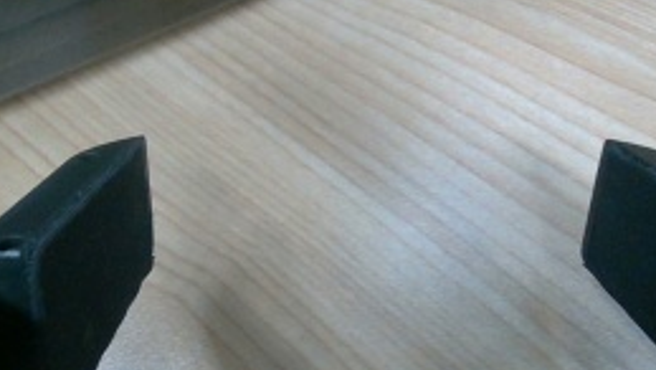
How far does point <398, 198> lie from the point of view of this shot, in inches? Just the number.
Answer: 5.0
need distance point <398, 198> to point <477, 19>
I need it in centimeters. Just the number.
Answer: 6.0
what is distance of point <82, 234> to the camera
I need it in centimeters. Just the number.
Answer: 7.0
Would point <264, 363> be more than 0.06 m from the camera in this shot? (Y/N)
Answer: Y
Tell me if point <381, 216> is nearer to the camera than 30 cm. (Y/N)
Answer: Y
